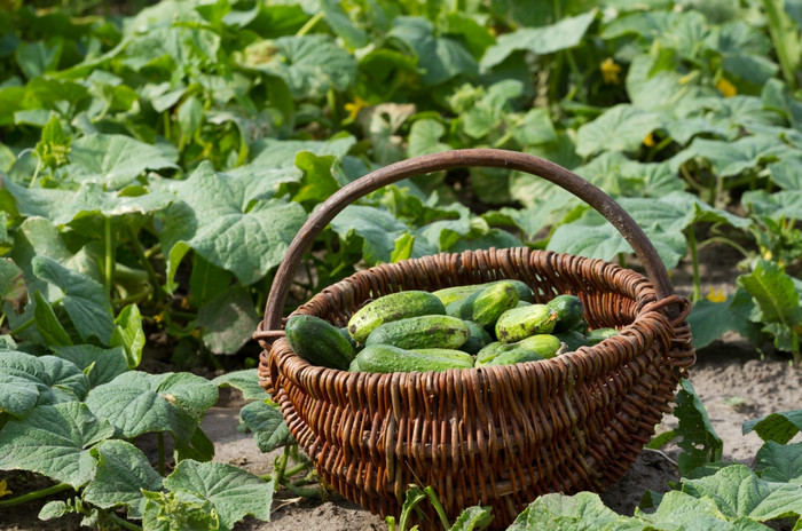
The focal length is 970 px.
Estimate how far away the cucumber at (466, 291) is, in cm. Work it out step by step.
Endpoints: (434, 295), (531, 289)
Actual size ≈ 27.2 cm
Size in the image = √((531 - 434)² + (295 - 289)²) = 97 px
Distance = focal length · actual size / size in the image = 970 · 27.2 / 97 = 272.0 cm
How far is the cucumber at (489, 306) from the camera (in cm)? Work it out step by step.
Endpoints: (464, 320), (514, 284)
Actual size ≈ 16.1 cm
Size in the image = √((514 - 464)² + (320 - 284)²) = 62 px
Distance = focal length · actual size / size in the image = 970 · 16.1 / 62 = 251.9 cm
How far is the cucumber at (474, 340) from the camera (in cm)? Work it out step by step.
Endpoints: (471, 321), (471, 355)
Actual size ≈ 8.7 cm
Size in the image = 355 - 321 = 34 px
Distance = focal length · actual size / size in the image = 970 · 8.7 / 34 = 248.2 cm
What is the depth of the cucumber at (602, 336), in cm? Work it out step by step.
Endpoints: (588, 345), (619, 331)
Actual size ≈ 8.7 cm
Size in the image = √((619 - 588)² + (345 - 331)²) = 34 px
Distance = focal length · actual size / size in the image = 970 · 8.7 / 34 = 248.2 cm
